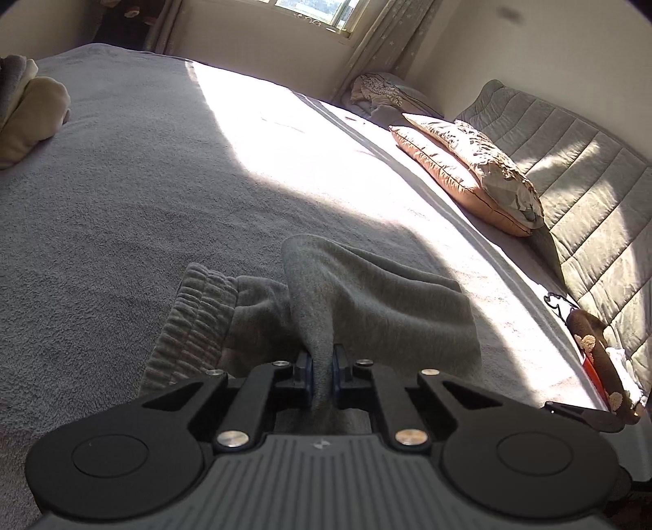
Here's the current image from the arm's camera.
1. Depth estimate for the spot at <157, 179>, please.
It's 31.4 cm away.
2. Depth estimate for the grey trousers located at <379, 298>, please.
It's 20.7 cm away.
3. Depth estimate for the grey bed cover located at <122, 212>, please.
It's 25.1 cm away.
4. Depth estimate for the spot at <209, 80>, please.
It's 85.2 cm away.
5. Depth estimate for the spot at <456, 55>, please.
It's 168.8 cm away.
